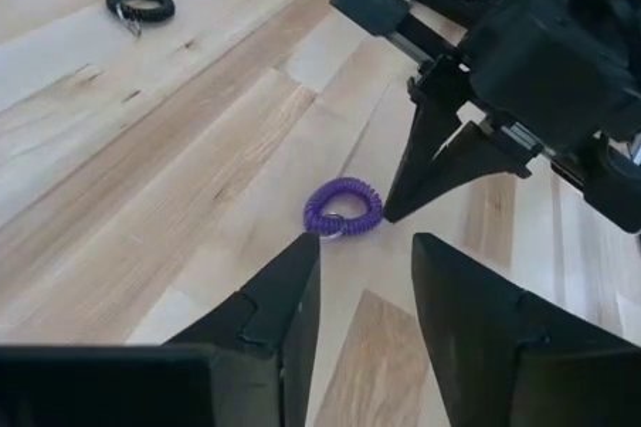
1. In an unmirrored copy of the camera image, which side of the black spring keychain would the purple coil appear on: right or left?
right
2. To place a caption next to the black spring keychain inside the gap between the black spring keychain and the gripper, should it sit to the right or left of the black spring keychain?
right
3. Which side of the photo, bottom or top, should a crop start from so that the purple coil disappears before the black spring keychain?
bottom
